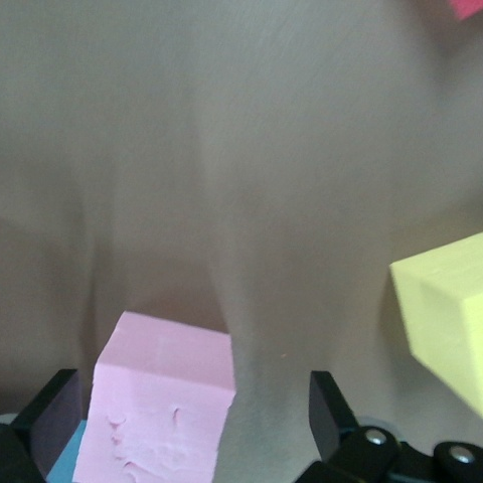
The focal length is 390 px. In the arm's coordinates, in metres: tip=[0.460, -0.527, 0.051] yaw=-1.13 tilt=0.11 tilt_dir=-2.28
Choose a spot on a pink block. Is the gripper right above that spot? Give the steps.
Pink block: at (163, 392)
Where the gripper would land: (195, 392)
Gap right in the picture: about -0.013 m
Gap up in the picture: about 0.001 m
Picture right, in the arm's axes = (cos(yaw), sin(yaw)) = (cos(-1.13), sin(-1.13)) = (0.427, -0.904)
Picture up, in the arm's axes = (-sin(yaw), cos(yaw)) = (0.904, 0.427)
Move = gap right * picture right + gap up * picture up = -0.013 * (0.427, -0.904) + 0.001 * (0.904, 0.427) = (-0.005, 0.012) m
Goal = tip + move = (0.460, -0.527) + (-0.005, 0.012) = (0.455, -0.515) m
Length of the move = sqrt((-0.005)^2 + 0.012^2) = 0.013 m
Lined up (within 0.02 m)? 0.013 < 0.02, so yes
